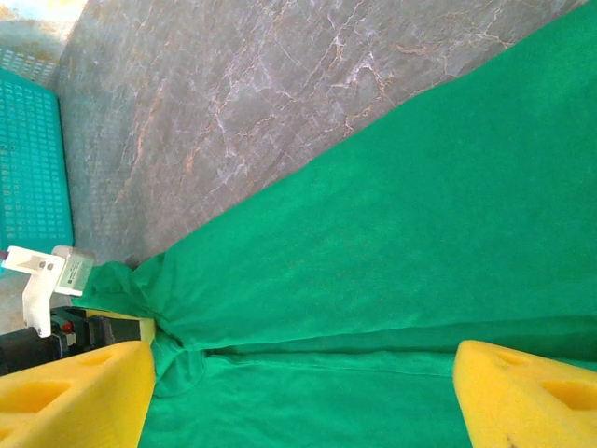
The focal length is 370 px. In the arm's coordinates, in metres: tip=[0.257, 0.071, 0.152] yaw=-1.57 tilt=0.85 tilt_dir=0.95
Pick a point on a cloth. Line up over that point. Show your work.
Cloth: pixel (392, 243)
Spot straight below the gripper: (474, 287)
Error right in the picture ≈ -0.047 m
Error up in the picture ≈ 0.022 m
Picture right, in the arm's axes = (cos(yaw), sin(yaw)) = (cos(-1.57), sin(-1.57)) = (0.001, -1.000)
Picture up, in the arm's axes = (-sin(yaw), cos(yaw)) = (1.000, 0.001)
Move = error right * picture right + error up * picture up = -0.047 * (0.001, -1.000) + 0.022 * (1.000, 0.001) = (0.022, 0.047) m
Target = tip + move = (0.257, 0.071) + (0.022, 0.047) = (0.279, 0.118) m
Length of the move = sqrt(0.022^2 + 0.047^2) = 0.052 m
Already lined up (within 0.02 m)? 0.052 >= 0.02, so no
